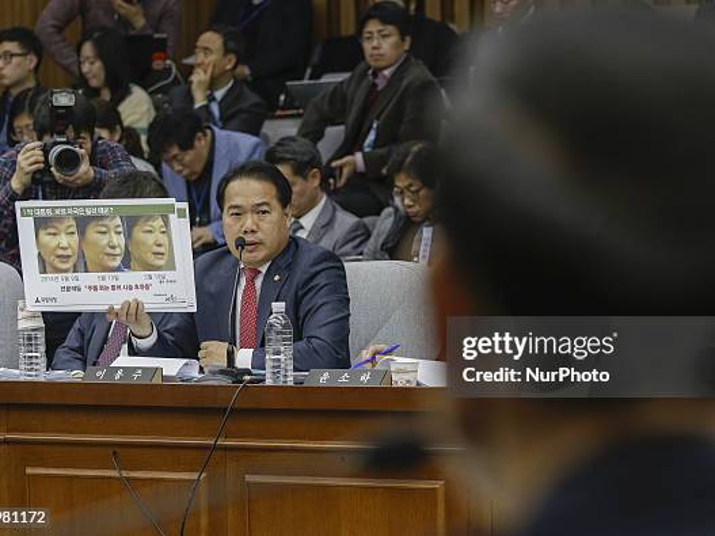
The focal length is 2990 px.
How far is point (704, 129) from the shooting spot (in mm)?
1293

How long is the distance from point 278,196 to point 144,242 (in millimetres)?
889

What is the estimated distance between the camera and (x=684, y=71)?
1.30 metres

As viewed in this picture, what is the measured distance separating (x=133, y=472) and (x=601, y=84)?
5849mm

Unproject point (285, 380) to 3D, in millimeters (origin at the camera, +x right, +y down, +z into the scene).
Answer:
(-180, 281, 7470)

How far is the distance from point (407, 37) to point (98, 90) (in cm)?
232

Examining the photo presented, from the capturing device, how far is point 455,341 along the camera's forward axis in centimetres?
146

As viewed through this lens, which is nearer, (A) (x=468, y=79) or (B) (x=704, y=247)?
(B) (x=704, y=247)

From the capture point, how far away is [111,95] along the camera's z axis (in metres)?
15.1

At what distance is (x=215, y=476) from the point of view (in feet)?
23.1

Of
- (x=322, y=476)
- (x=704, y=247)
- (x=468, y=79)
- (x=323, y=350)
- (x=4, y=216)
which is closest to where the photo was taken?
(x=704, y=247)

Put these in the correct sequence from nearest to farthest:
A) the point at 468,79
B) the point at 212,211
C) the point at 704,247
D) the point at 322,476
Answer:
the point at 704,247, the point at 468,79, the point at 322,476, the point at 212,211

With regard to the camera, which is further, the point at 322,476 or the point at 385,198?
the point at 385,198

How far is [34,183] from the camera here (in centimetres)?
967

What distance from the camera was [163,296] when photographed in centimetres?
796

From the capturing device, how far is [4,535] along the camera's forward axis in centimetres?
700

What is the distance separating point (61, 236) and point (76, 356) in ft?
2.94

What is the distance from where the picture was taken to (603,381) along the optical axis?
1.43m

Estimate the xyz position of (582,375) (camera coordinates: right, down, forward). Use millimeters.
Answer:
(108, 51, 1433)

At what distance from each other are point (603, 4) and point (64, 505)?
5.77 meters

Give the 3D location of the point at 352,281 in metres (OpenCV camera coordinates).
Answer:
(-0.02, 0.04, 9.09)

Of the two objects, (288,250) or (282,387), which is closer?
(282,387)

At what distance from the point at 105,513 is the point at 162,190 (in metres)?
2.06
